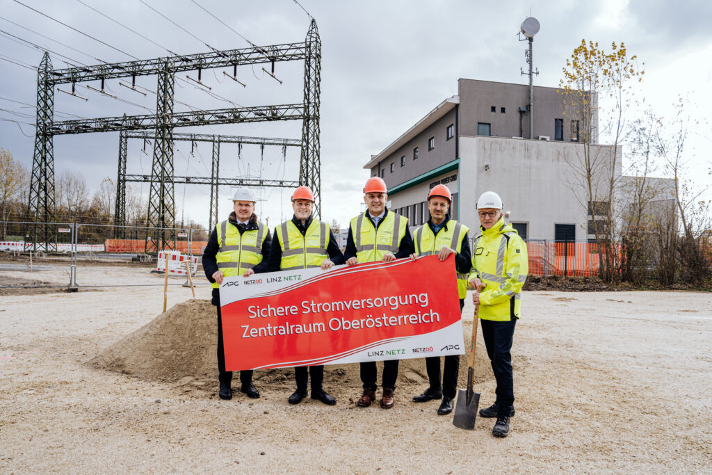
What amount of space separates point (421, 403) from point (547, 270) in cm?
2031

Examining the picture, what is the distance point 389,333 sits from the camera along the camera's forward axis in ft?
14.9

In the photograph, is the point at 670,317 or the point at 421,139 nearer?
the point at 670,317

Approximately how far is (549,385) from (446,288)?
212cm

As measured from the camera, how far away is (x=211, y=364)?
5547 millimetres

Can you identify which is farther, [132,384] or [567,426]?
[132,384]

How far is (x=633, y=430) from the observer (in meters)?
3.93

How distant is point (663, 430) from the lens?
394 cm

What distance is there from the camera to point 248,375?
489 centimetres

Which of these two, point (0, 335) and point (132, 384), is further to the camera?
point (0, 335)

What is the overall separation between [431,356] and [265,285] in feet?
6.47

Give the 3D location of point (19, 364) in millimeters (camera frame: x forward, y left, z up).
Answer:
(5867, 4716, -1781)

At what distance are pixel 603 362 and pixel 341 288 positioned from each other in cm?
444

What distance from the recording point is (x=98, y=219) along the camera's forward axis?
3197 centimetres

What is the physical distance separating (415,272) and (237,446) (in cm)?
237

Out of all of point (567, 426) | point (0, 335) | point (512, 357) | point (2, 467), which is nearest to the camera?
point (2, 467)

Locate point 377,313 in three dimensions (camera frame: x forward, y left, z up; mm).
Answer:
(4594, -240, -831)

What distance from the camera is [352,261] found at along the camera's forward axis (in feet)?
14.8

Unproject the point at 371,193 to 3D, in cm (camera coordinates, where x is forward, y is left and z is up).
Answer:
(450, -17, 47)

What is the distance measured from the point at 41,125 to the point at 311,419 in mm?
36515

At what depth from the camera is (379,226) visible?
458 centimetres

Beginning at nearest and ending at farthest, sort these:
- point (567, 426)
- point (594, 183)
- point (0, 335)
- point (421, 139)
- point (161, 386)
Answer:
point (567, 426), point (161, 386), point (0, 335), point (594, 183), point (421, 139)

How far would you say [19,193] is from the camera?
3628 cm
